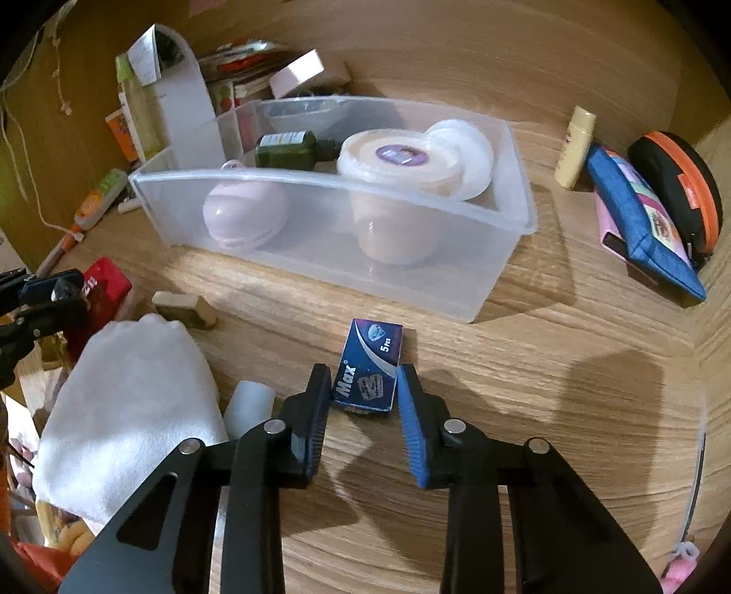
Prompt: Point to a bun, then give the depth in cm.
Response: I can't find the bun in this picture.

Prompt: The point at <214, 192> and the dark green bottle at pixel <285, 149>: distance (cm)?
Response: About 11.7 cm apart.

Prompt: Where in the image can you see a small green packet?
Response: I can't tell, because I don't see any small green packet.

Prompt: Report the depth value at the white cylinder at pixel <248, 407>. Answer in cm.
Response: Maybe 11.4 cm.

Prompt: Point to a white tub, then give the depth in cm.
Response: <393, 192>, 9.9 cm

